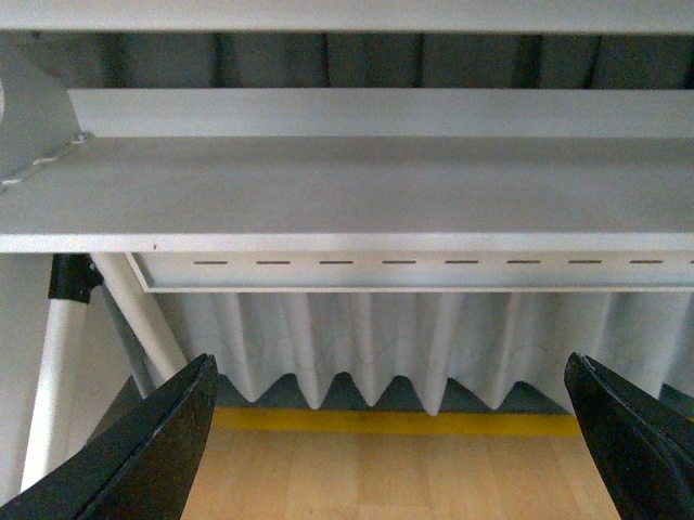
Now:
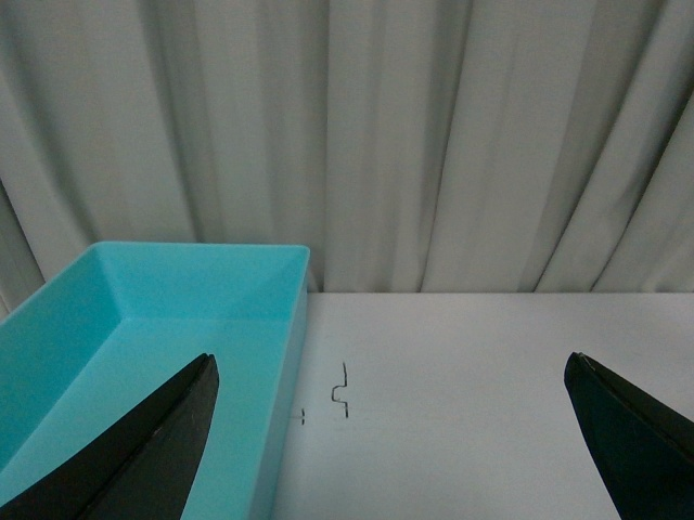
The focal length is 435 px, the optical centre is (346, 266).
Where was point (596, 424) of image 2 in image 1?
on the gripper
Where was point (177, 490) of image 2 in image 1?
on the gripper
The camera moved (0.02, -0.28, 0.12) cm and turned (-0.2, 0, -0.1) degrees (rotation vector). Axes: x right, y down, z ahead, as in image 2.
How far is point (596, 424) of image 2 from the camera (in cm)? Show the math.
Same point in image 1: it moves with the camera, so can't triangulate
Estimated depth ≈ 9.0 cm
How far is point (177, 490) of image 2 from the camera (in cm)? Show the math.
Same point in image 1: it moves with the camera, so can't triangulate
Estimated depth ≈ 8.2 cm
